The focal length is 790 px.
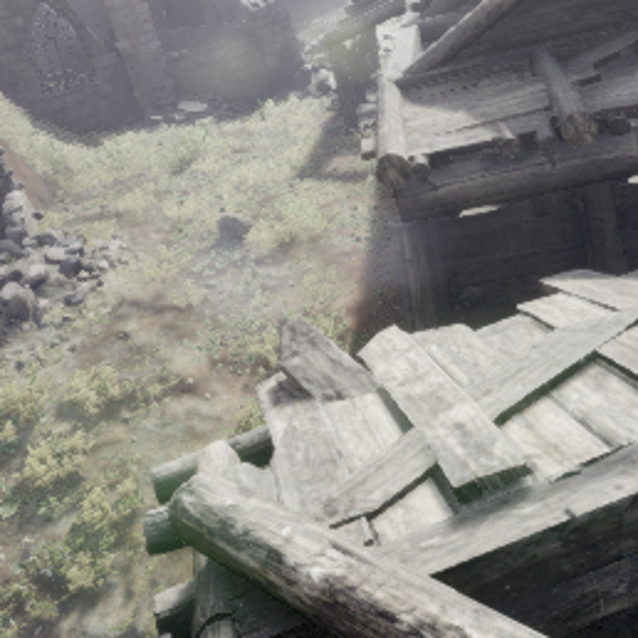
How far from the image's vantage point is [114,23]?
79.4 feet

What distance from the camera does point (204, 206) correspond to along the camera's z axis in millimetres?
16864

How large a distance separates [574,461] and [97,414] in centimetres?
861

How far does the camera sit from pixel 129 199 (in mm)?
17853

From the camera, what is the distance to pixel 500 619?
3.89 m

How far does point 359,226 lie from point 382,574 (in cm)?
1107

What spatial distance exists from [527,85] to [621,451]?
20.5 feet

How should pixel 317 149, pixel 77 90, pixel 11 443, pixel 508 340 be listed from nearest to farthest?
pixel 508 340 < pixel 11 443 < pixel 317 149 < pixel 77 90

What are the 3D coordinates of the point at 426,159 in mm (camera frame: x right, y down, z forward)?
(1304, -1970, 9503)

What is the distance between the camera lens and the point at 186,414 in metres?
12.0

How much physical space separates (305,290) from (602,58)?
19.7 ft

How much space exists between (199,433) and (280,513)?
705 cm

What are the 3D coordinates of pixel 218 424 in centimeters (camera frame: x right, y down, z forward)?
(-145, 138, 1181)

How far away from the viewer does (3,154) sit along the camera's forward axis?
17351mm

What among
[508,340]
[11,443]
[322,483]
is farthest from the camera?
[11,443]

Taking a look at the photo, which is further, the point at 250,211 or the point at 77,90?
the point at 77,90

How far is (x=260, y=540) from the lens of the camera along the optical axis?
4683 mm

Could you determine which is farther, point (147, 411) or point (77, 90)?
point (77, 90)

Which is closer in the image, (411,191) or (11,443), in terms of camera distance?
(411,191)

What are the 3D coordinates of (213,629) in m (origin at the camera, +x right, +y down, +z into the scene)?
(-0.58, 1.59, 4.70)

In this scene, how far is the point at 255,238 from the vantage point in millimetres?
15142

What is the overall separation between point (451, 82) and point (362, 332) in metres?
3.84

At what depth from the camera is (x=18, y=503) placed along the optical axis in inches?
438
